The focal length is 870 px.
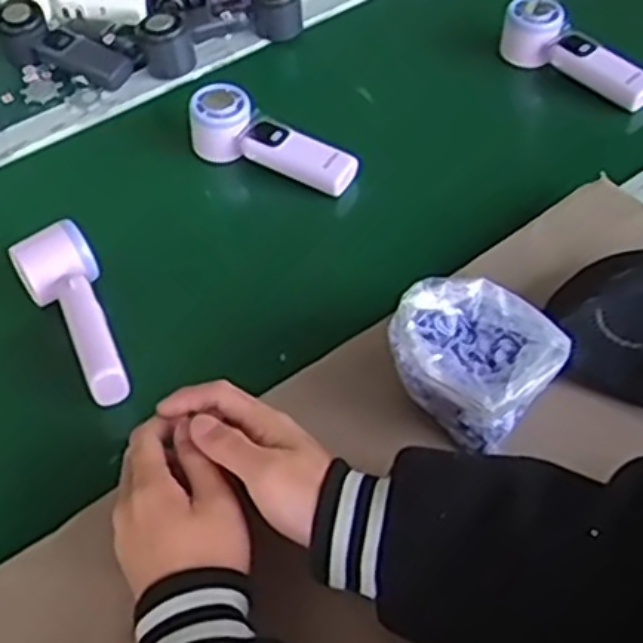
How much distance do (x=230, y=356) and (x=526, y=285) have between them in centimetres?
32.5

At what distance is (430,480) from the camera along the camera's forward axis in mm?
510

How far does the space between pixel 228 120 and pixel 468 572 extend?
0.468m

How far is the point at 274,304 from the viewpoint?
89.2 cm

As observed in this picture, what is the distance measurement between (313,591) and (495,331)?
21.4 cm

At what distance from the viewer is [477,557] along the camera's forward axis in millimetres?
502

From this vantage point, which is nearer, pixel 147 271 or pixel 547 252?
pixel 547 252

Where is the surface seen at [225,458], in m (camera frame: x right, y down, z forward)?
(-0.056, 0.080, 0.522)

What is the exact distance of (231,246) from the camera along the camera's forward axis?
2.850 feet

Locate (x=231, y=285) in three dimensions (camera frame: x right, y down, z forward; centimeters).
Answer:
(-9.1, -3.7, 88.0)

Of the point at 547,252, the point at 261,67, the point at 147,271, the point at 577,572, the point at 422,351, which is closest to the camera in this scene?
the point at 577,572

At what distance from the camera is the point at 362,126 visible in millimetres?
1079

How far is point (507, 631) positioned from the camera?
0.504 metres

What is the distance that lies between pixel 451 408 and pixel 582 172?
0.472 metres

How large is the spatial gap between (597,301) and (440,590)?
0.763 feet

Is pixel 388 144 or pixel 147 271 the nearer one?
pixel 147 271

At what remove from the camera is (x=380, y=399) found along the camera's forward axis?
0.630 meters

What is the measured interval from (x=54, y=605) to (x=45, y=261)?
0.880ft

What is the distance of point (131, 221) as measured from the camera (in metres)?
0.856

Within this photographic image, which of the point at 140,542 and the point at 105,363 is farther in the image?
the point at 105,363

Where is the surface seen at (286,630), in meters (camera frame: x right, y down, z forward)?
(-0.020, 0.171, 0.507)

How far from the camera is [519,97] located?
93.4 centimetres

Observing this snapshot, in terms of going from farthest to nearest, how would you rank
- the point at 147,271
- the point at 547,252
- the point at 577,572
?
1. the point at 147,271
2. the point at 547,252
3. the point at 577,572
